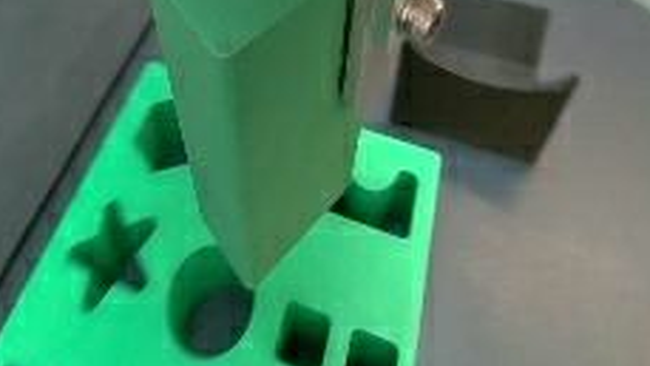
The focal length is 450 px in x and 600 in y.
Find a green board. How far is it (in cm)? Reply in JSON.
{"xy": [103, 361], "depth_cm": 24.9}
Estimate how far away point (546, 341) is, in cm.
29.3
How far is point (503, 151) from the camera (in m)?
0.36
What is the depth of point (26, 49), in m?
0.36
